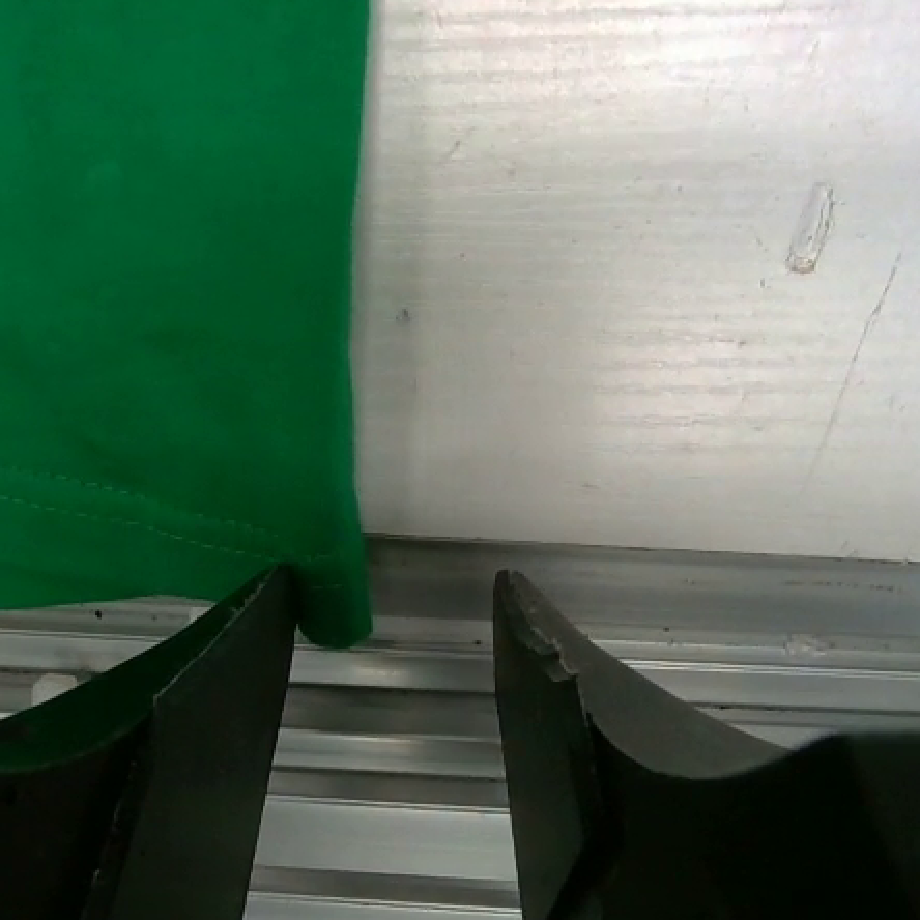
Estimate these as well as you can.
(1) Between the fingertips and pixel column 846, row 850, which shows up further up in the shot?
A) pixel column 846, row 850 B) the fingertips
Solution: B
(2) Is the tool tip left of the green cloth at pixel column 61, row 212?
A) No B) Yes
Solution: A
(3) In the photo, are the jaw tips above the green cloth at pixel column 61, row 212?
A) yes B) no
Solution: B
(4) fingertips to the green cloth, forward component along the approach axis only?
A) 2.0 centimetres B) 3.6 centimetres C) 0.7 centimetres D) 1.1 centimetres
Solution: B
